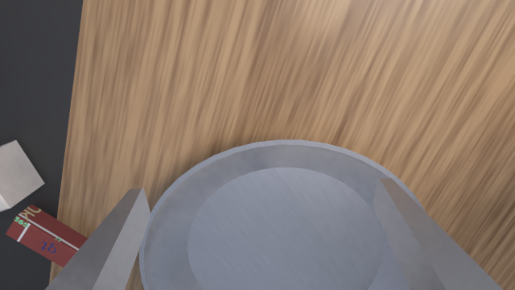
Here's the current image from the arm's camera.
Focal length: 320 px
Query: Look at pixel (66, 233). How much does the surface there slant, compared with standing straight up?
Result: 0 degrees
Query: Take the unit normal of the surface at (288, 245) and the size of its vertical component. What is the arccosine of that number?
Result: 0 degrees
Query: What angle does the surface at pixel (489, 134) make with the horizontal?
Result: 0 degrees
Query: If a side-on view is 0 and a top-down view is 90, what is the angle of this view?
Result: 69 degrees
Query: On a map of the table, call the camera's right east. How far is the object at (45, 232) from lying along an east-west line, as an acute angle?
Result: 39 degrees
